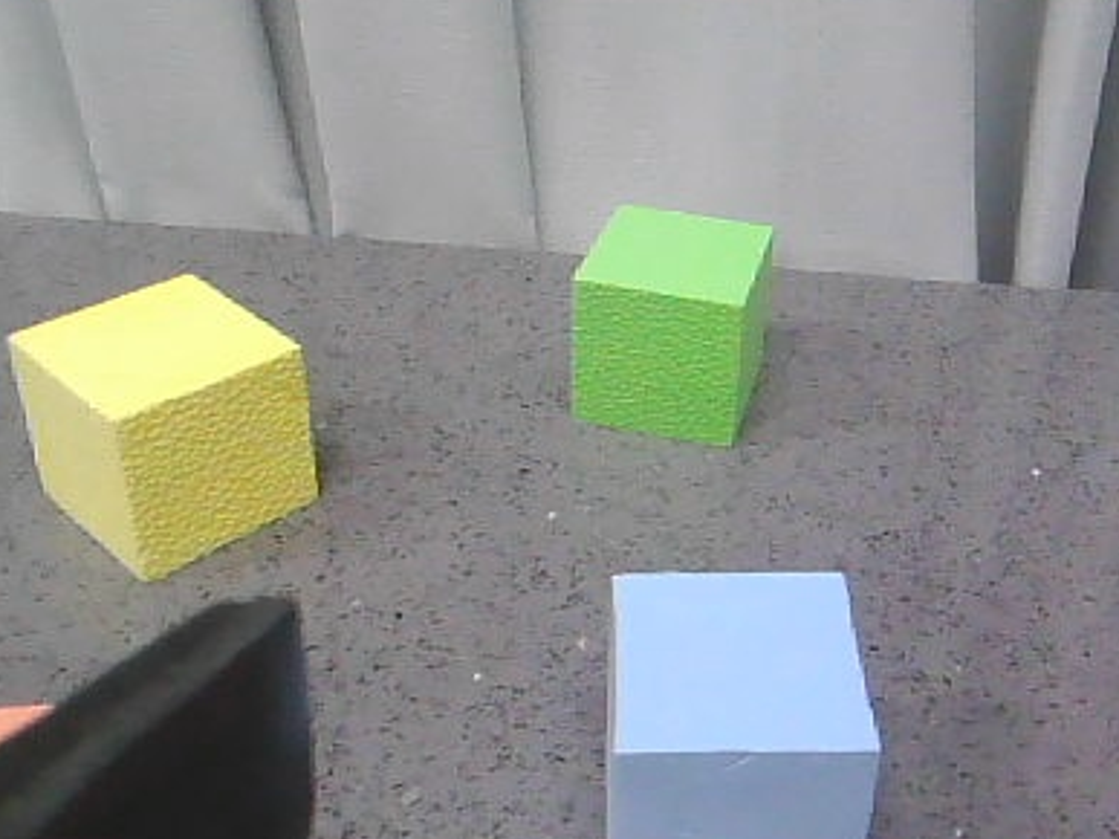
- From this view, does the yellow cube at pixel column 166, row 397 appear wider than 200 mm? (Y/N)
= N
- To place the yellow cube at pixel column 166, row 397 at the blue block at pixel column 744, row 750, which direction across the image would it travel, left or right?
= right
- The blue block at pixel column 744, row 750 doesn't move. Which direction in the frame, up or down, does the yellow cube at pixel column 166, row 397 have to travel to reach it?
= down
